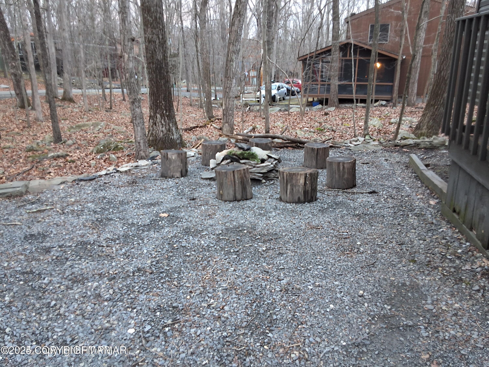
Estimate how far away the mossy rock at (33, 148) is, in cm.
841.2
